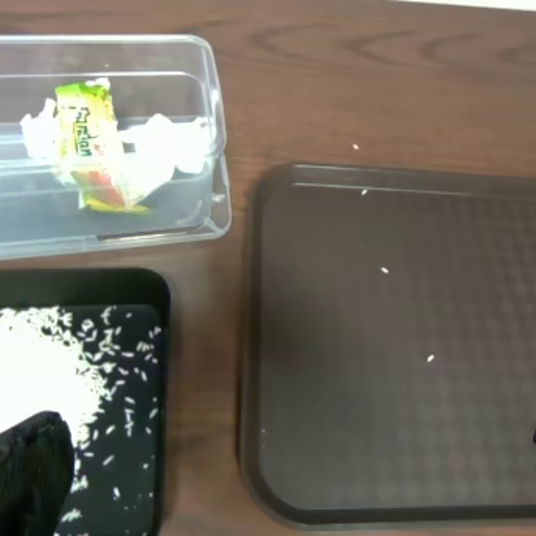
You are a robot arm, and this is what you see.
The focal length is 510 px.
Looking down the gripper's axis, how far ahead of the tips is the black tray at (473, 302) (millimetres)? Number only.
297
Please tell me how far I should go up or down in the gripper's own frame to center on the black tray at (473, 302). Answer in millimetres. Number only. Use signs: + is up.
-150
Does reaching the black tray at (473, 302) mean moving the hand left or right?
right
